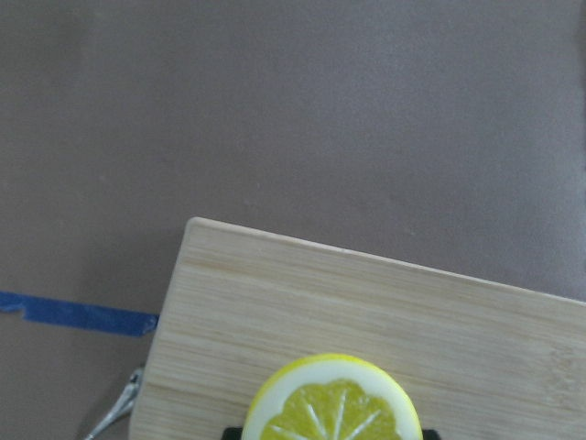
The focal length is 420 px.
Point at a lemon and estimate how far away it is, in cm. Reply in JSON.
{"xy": [324, 396], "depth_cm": 12.1}
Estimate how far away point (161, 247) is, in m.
0.19
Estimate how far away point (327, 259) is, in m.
0.17
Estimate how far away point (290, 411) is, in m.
0.12
